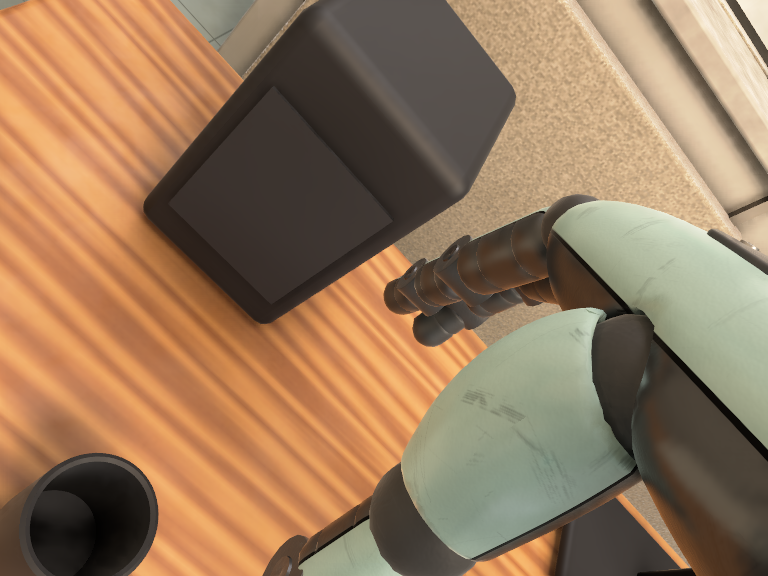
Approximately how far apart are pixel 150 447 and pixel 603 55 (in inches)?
43.30

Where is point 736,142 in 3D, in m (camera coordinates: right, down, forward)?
(0.716, -0.296, 1.232)

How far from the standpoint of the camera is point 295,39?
309 mm

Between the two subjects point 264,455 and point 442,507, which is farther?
point 264,455

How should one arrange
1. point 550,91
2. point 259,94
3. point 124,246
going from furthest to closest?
point 550,91, point 124,246, point 259,94

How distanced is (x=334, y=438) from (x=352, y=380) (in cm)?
5.6

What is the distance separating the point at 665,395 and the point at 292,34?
0.292m

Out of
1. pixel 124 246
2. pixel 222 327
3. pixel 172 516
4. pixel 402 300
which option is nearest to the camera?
pixel 402 300

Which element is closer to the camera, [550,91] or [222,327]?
[222,327]

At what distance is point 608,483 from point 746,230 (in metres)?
1.481

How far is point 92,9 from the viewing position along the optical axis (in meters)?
0.484

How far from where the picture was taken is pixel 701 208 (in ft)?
4.127

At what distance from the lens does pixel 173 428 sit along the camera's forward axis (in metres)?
0.395

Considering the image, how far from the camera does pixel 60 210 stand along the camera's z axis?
1.318ft

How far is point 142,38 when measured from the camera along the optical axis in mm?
507

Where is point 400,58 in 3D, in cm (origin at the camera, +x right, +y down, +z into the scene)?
(0.9, -12.6, 33.3)

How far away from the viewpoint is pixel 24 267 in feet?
1.221

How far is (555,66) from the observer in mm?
1192

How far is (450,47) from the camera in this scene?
15.01 inches

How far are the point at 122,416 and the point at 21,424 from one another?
5.5 cm

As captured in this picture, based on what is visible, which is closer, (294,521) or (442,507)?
(442,507)

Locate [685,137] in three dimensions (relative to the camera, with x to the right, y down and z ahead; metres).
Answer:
(0.627, -0.313, 1.261)
